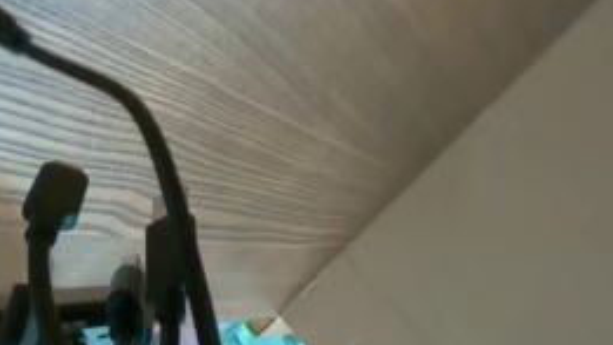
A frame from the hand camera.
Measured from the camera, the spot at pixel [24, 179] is 0.45 metres away.
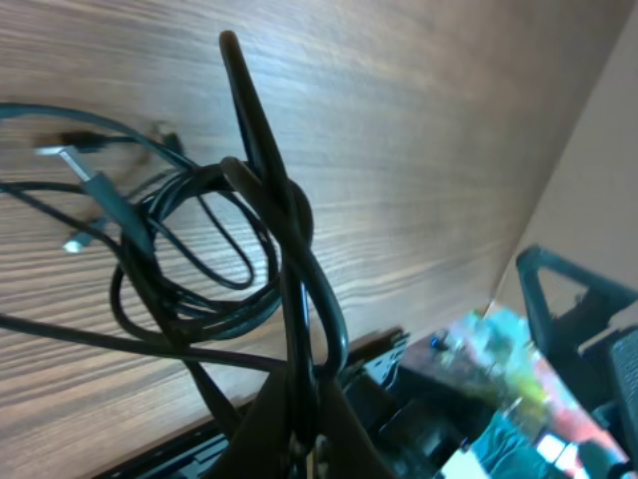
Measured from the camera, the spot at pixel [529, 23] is 0.51 metres away.
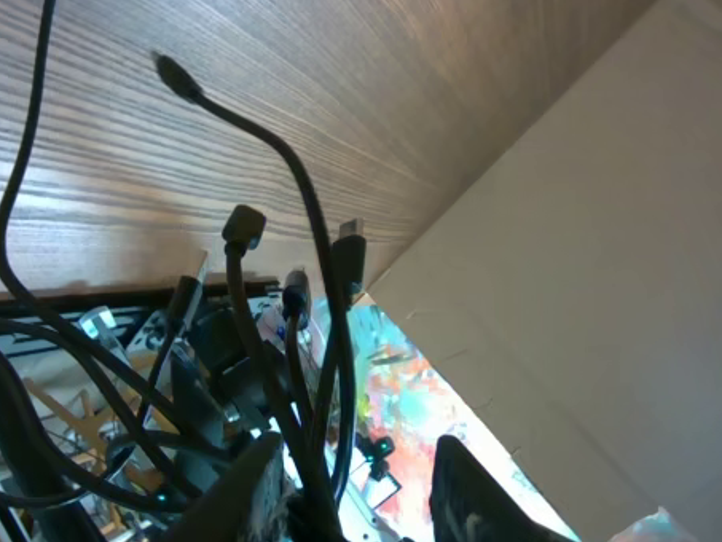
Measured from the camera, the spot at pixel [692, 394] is 0.85 metres away.
